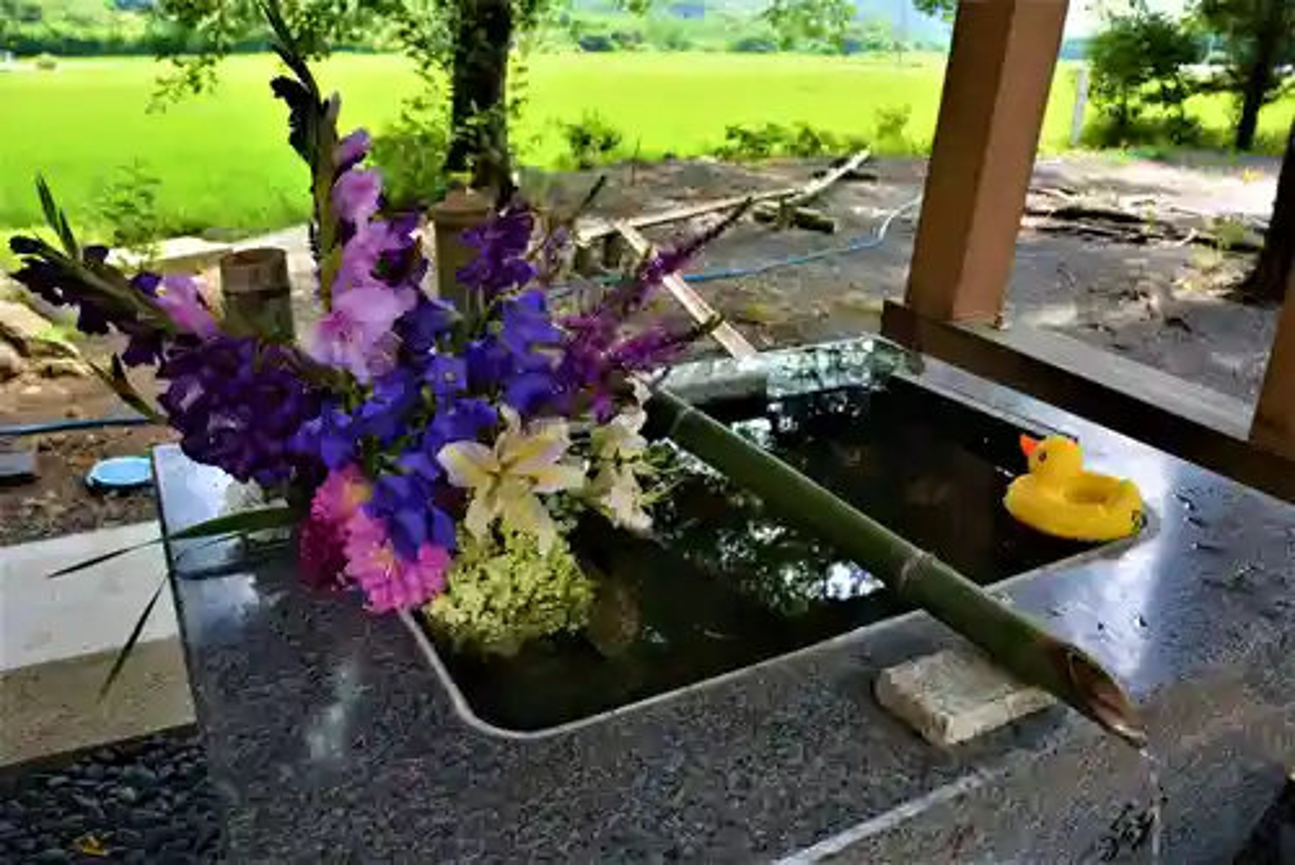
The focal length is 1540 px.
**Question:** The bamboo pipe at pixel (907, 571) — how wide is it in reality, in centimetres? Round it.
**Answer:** Somewhere near 6 centimetres.

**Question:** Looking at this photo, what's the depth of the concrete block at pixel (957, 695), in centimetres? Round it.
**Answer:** That's 196 centimetres.

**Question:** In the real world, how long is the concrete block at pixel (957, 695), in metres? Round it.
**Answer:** It measures roughly 0.22 metres.

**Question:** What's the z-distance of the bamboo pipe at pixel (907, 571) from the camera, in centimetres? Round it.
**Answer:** The bamboo pipe at pixel (907, 571) sits about 204 centimetres away.

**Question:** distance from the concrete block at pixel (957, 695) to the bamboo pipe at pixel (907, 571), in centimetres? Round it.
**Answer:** Straight line: 18 centimetres.

